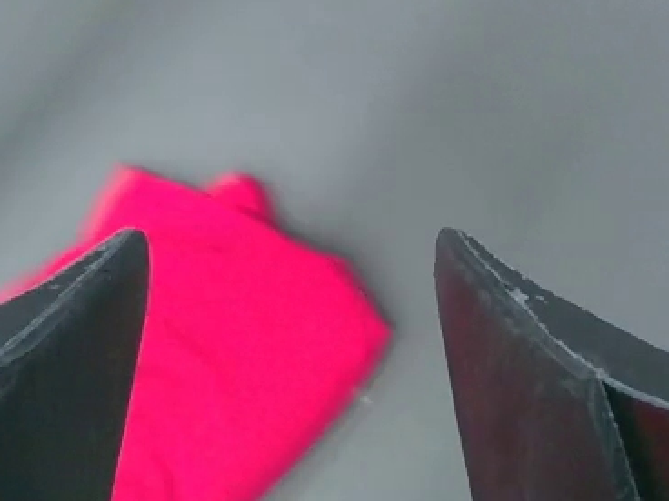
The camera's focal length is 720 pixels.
Operator: How far is the red cloth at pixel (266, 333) from where the picture was taken? Measure in cm.
Robot: 41.6
Operator: Is the gripper to the left of the red cloth in the image? Yes or no?
Robot: no
